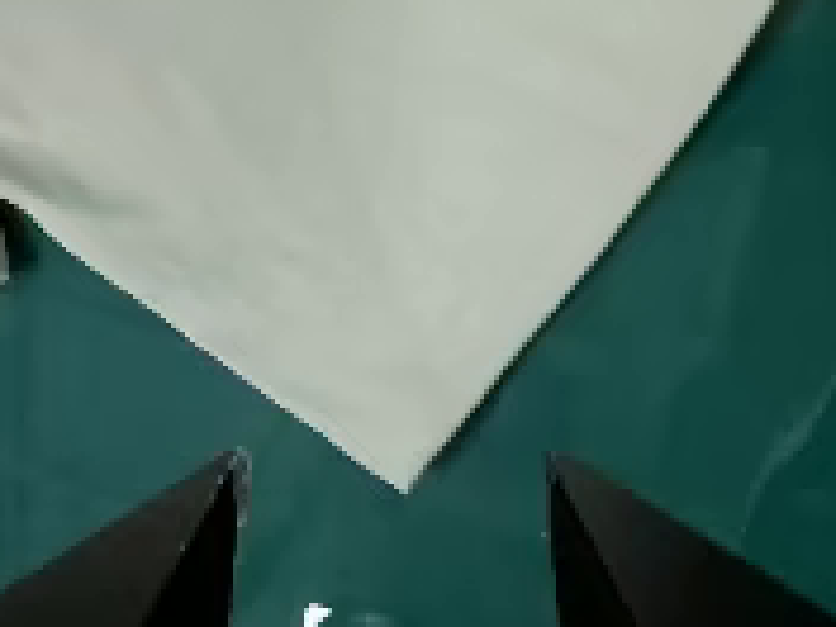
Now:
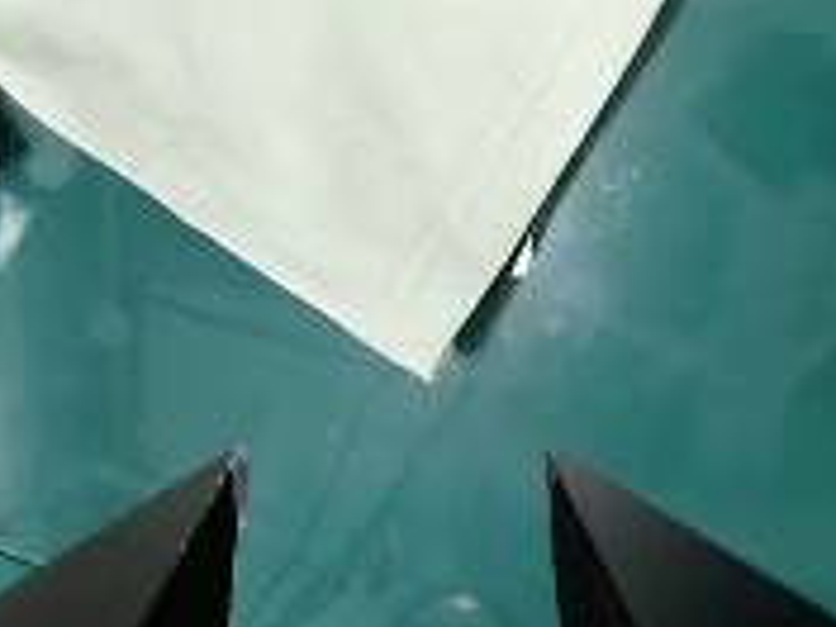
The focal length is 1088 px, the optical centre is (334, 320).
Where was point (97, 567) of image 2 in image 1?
on the gripper
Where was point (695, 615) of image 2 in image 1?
on the gripper
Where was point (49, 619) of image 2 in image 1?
on the gripper
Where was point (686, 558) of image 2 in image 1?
on the gripper
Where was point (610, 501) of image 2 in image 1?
on the gripper
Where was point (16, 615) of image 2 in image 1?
on the gripper
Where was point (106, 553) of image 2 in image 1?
on the gripper
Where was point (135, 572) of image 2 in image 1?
on the gripper
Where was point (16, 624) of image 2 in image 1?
on the gripper
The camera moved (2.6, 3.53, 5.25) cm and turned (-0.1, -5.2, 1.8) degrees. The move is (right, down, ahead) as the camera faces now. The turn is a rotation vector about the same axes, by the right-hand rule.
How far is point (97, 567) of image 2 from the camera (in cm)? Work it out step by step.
In image 1: it moves with the camera, so can't triangulate
Estimated depth ≈ 12.2 cm
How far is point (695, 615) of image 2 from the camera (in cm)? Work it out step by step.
In image 1: it moves with the camera, so can't triangulate
Estimated depth ≈ 11.9 cm
